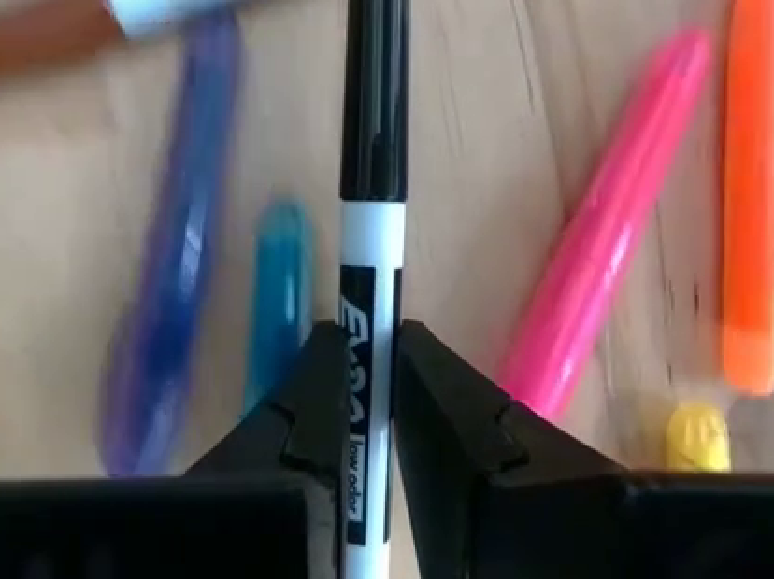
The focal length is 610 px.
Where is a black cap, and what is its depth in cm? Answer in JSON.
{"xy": [376, 12], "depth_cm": 9.9}
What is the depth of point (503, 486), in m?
0.055
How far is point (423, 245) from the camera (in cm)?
12.1
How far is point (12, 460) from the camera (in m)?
0.117
